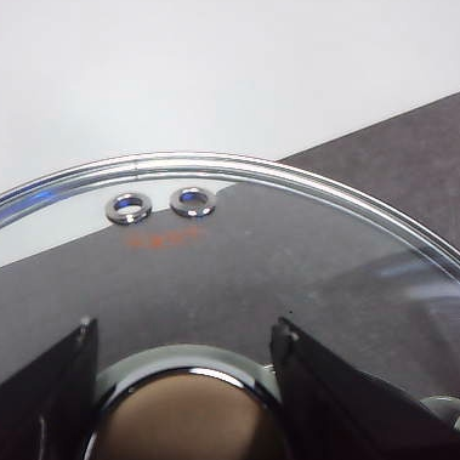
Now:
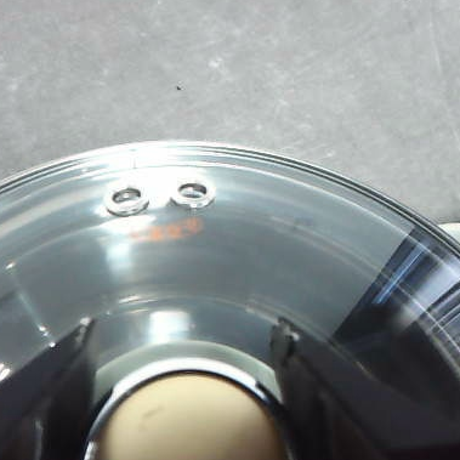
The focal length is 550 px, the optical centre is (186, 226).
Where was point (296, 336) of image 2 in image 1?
on the gripper
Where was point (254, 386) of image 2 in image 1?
moved
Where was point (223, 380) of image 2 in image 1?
moved
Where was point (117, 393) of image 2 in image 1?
moved
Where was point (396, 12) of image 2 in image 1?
hidden
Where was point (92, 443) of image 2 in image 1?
moved
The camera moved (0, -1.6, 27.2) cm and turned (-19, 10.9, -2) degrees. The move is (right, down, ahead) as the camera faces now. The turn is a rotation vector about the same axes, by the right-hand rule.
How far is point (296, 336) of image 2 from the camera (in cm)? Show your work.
In image 1: it moves with the camera, so can't triangulate
Depth by eye ≈ 11.7 cm
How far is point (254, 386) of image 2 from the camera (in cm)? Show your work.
In image 1: it moved, so can't triangulate
Depth by eye ≈ 10.1 cm
